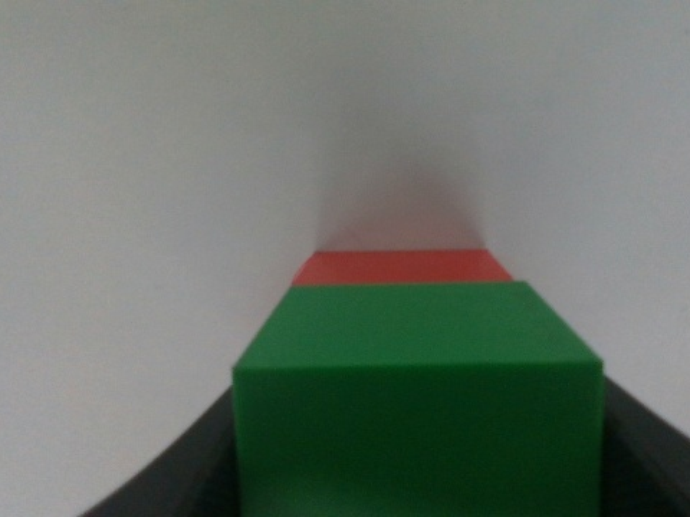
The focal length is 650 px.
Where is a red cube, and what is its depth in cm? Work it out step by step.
Position in the image: (404, 269)
Edge pixels: (300, 268), (500, 265)
Apparent span = √((500 − 300)² + (268 − 265)²) = 200 px
True span ≈ 5.2 cm
Distance = focal length × true span / apparent span = 650 × 5.2 / 200 = 16.9 cm
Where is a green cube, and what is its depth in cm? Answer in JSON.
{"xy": [419, 410], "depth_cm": 9.0}
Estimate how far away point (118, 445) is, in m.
0.185
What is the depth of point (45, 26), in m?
0.165
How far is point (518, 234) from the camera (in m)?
0.179
